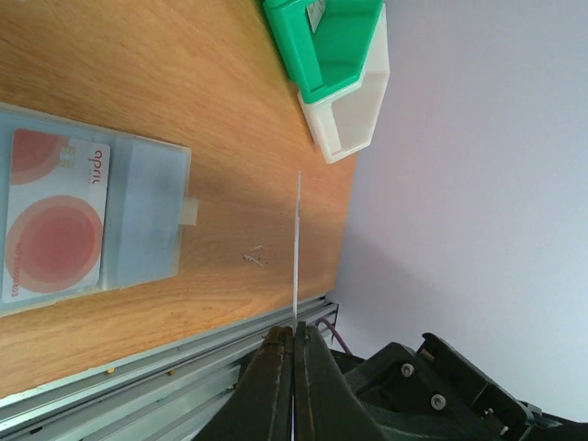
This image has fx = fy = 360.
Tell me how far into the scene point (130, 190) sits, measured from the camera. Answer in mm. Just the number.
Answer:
230
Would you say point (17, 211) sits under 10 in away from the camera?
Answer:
yes
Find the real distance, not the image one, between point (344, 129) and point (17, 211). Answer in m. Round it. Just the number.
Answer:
0.42
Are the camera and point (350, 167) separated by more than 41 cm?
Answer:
yes
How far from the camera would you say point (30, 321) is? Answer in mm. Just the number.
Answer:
196
